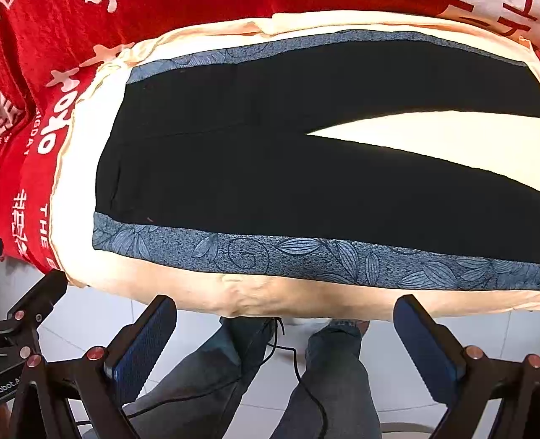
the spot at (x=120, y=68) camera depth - 43 cm
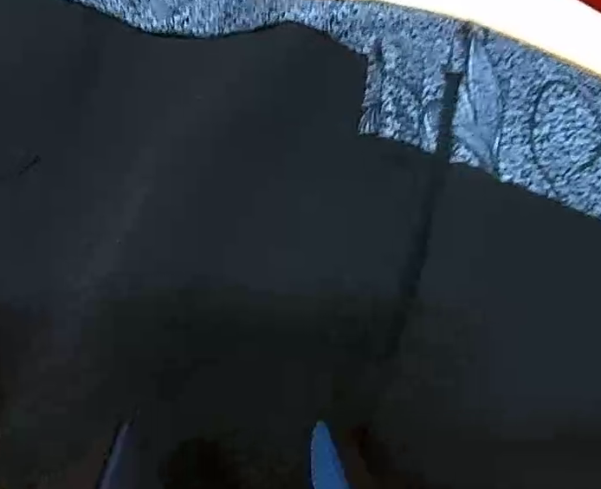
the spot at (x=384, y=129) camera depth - 17 cm
